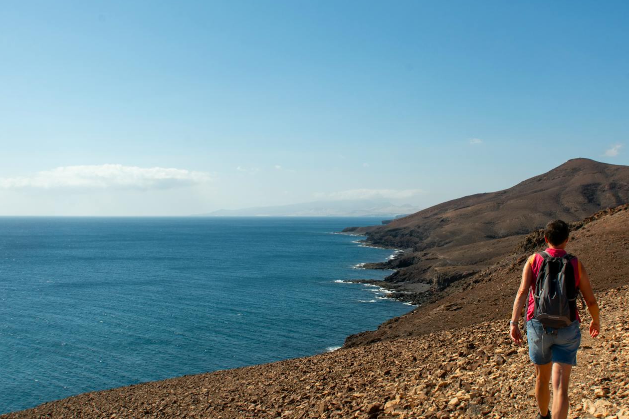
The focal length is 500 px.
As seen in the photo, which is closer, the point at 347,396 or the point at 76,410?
the point at 347,396

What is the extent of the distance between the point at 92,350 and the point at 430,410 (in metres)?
33.4

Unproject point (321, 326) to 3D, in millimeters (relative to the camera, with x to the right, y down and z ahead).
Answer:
(700, 9847, 41678)

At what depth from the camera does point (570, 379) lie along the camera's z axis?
865cm

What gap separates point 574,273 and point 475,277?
36138 millimetres

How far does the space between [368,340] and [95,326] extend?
2600 cm

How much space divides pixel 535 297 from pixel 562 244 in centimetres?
75

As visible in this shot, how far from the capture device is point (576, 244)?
30.0 metres

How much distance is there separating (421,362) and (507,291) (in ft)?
56.2

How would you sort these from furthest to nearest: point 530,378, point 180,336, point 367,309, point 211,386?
point 367,309 → point 180,336 → point 211,386 → point 530,378

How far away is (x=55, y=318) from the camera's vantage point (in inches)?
1848

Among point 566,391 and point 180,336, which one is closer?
point 566,391

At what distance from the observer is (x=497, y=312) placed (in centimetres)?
2467

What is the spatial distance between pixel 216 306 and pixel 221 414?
130ft

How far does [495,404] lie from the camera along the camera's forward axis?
27.1ft

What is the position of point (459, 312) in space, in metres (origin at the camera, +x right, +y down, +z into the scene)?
(8.19, 5.83, 27.62)

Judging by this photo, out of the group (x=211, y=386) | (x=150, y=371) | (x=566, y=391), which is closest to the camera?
(x=566, y=391)

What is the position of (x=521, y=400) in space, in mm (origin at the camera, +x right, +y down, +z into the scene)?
(3473, 3215, 8130)

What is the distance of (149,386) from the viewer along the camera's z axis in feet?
70.6

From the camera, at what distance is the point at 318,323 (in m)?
42.8

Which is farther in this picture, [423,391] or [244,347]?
[244,347]

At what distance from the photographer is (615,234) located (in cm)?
2907

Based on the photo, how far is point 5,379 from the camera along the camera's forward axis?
31253mm
